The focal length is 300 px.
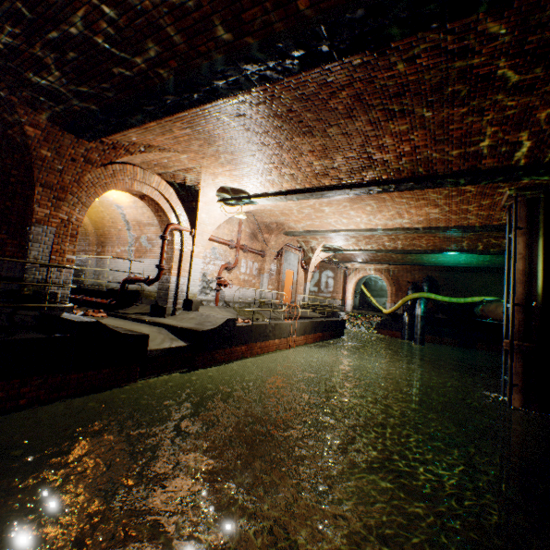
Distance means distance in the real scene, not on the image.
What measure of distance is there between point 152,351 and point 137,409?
4.58ft

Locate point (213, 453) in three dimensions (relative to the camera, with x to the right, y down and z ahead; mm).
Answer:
(-1987, 5691, 9553)

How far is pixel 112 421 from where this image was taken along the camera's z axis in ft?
21.6

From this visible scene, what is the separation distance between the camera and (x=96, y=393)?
6103 millimetres

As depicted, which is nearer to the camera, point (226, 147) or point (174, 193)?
point (226, 147)

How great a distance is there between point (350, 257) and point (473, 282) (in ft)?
32.7

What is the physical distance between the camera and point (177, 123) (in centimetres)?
621

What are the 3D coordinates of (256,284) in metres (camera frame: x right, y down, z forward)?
(-0.96, 0.46, 15.17)

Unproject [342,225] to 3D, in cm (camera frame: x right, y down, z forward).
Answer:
(297, -222, 1305)

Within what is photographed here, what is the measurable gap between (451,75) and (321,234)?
984cm

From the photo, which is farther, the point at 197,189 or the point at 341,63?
the point at 197,189

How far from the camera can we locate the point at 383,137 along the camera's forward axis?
6324 mm

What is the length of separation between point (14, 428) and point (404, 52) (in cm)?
845

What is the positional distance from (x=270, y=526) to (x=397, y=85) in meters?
10.7

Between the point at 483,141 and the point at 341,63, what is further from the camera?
the point at 483,141

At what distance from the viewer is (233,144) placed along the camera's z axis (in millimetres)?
7315

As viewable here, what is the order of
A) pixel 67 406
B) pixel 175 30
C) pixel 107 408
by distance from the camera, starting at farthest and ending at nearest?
pixel 107 408 → pixel 67 406 → pixel 175 30

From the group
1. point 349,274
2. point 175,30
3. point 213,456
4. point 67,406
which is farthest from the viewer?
point 349,274

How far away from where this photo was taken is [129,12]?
3.82 m

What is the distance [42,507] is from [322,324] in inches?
531

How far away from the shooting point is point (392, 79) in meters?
4.60

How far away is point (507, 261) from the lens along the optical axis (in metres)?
9.09

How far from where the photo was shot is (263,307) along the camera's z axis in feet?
50.4
